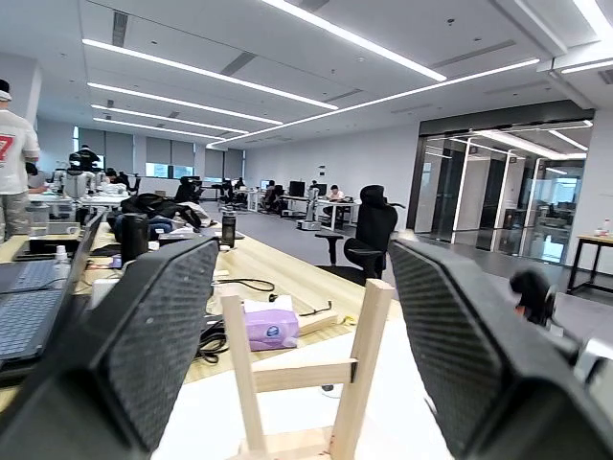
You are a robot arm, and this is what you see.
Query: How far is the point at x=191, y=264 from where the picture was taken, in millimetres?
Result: Approximately 79 mm.
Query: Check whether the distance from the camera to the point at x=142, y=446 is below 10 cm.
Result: yes
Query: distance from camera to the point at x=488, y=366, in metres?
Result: I'd estimate 0.054 m.
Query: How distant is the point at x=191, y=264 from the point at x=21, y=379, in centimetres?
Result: Roughly 56.2 cm in a straight line.
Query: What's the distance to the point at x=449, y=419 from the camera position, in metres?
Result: The depth is 0.065 m.
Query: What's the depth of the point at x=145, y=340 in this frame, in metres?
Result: It's about 0.060 m away.
